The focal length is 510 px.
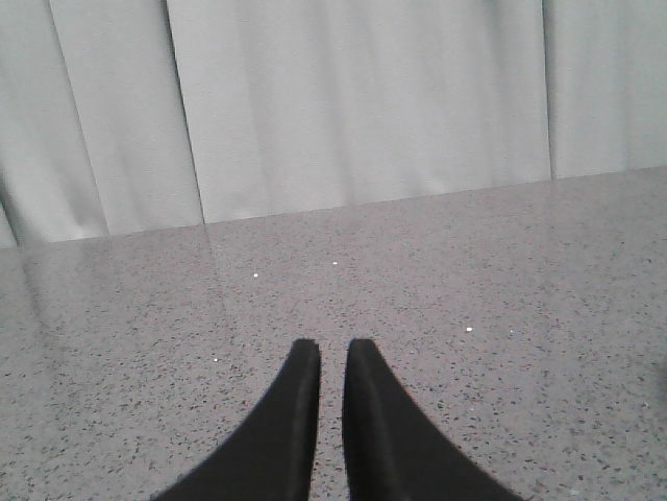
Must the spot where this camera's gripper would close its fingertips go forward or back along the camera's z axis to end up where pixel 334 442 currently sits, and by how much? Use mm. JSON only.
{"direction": "forward", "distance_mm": 135}

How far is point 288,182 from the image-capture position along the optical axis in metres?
0.623

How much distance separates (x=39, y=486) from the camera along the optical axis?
0.247 m

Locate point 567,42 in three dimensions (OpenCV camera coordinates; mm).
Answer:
(261, -210, 581)

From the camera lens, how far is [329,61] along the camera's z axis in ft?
1.949

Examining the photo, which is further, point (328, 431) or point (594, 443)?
point (328, 431)

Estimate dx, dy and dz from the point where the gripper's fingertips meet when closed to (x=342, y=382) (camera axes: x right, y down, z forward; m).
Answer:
(0.005, 0.055, 0.179)

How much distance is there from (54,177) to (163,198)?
4.97 inches

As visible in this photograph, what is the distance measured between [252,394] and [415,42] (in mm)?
441

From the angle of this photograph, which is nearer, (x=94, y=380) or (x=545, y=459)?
(x=545, y=459)

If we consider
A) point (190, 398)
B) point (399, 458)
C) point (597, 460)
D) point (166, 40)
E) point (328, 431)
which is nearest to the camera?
point (399, 458)

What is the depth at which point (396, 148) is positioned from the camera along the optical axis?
2.049 ft

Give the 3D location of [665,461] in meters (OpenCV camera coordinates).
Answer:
(0.138, 0.097, 0.215)

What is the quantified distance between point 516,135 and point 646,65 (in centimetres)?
17.2

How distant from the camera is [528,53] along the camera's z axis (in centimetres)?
58.7

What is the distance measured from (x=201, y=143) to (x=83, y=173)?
145 millimetres

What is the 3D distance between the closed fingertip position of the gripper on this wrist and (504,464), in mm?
148

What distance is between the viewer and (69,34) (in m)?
0.561

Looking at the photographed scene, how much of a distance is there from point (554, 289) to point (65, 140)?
541 millimetres

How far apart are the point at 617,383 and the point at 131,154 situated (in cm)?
53.7

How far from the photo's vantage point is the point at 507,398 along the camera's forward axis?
266mm

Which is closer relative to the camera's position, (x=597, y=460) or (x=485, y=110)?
(x=597, y=460)

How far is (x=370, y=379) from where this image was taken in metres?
0.093

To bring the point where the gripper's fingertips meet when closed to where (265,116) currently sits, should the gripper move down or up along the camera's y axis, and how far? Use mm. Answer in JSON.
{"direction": "up", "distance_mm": 164}

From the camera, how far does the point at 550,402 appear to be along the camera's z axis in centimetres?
25.9

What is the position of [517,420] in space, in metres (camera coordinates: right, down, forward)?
(0.088, 0.092, 0.250)

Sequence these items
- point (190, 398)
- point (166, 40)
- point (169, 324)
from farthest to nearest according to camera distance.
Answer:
point (166, 40) > point (169, 324) > point (190, 398)
